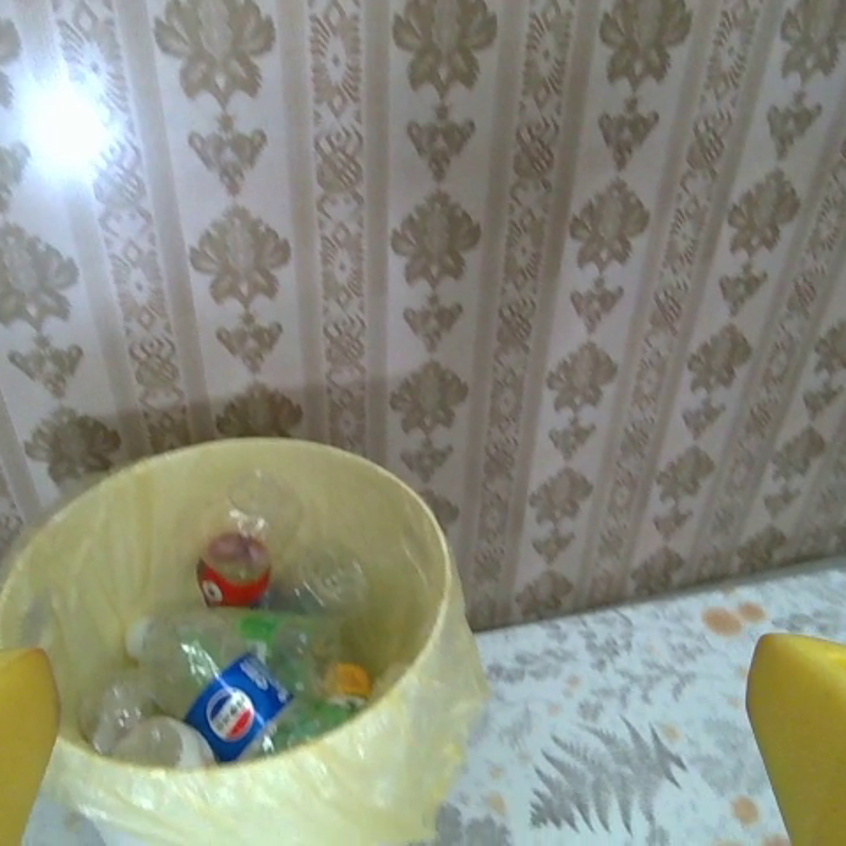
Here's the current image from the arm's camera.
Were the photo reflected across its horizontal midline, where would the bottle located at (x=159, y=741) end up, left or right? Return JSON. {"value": "left"}
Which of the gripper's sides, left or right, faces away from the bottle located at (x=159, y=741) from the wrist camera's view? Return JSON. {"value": "right"}
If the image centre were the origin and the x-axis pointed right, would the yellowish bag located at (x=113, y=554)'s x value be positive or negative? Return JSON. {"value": "negative"}
